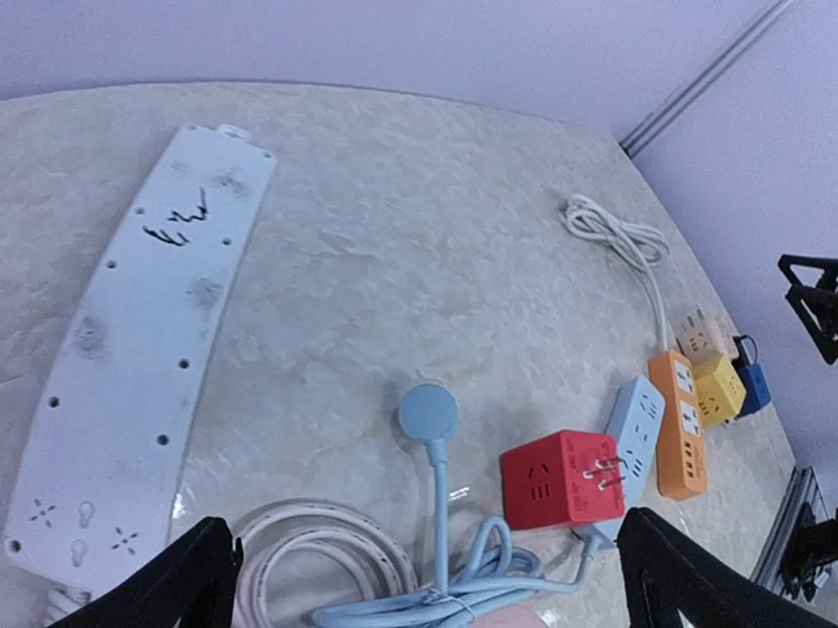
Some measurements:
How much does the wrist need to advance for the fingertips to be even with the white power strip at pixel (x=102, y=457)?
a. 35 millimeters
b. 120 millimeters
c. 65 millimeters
c.
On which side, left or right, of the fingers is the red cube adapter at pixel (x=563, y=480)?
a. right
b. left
a.
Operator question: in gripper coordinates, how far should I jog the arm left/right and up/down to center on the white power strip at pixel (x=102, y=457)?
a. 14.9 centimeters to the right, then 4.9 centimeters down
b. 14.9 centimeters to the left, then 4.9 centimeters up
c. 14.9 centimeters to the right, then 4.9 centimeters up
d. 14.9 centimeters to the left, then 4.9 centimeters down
d.
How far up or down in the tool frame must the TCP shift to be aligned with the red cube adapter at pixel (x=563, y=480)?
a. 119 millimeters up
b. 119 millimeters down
b.
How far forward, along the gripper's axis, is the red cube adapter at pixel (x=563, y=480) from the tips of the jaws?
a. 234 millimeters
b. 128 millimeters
b.
